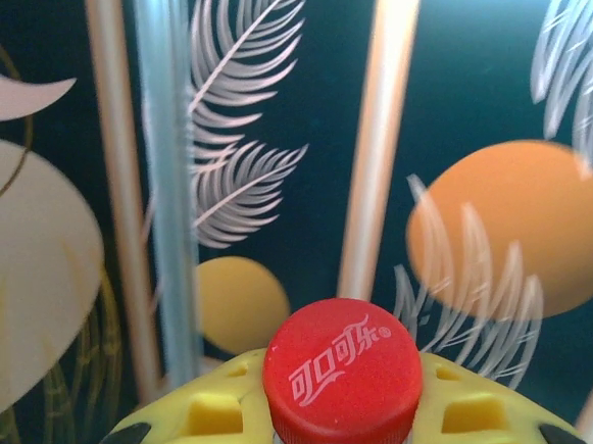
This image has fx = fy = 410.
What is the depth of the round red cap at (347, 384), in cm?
7.7
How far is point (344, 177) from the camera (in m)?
0.490
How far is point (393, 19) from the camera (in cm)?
41.2
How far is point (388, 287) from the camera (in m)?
0.535
